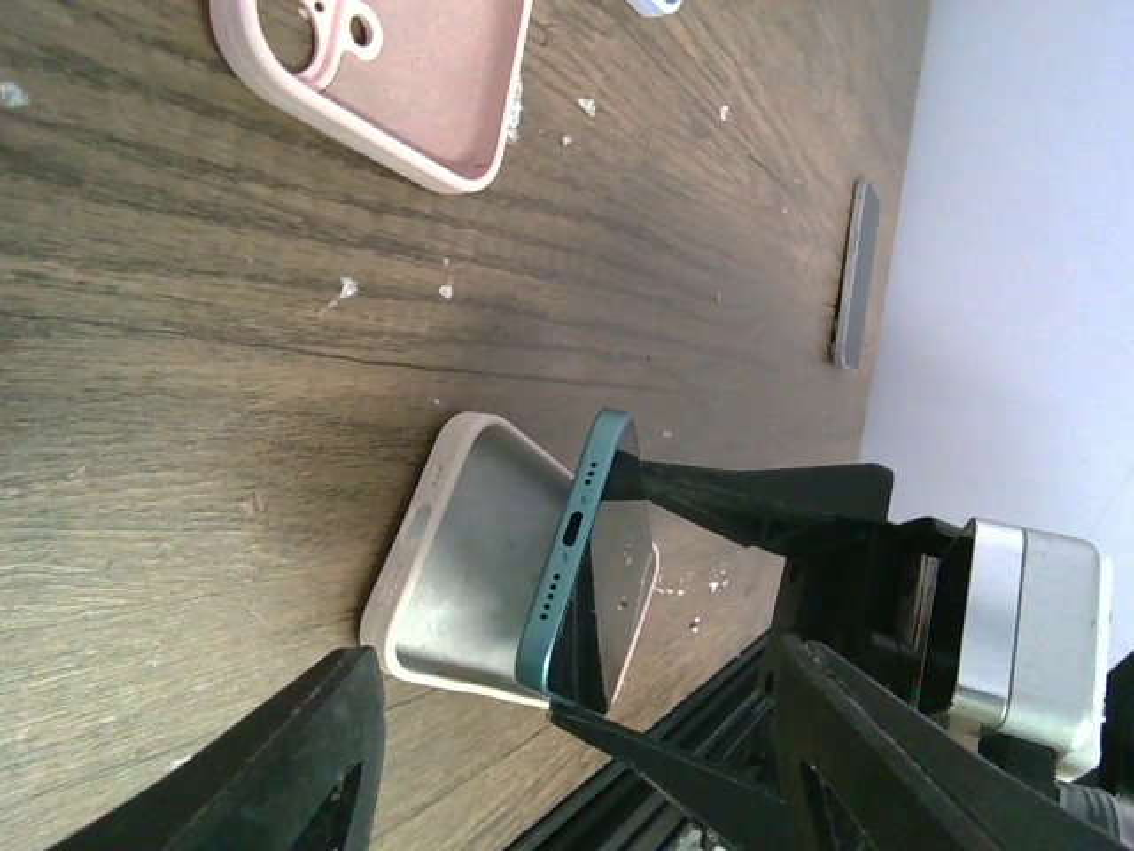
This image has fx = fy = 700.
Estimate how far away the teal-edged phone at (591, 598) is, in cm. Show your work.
Real span ≈ 6.9 cm
Endpoints: (558, 699), (637, 461)
Span in the image = √((637 - 558)² + (699 - 461)²) = 251 px
Depth = focal length · real span / span in the image = 700 · 6.9 / 251 = 19.2 cm
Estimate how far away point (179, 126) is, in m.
0.126
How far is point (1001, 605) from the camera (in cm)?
14.0
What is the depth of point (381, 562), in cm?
18.6
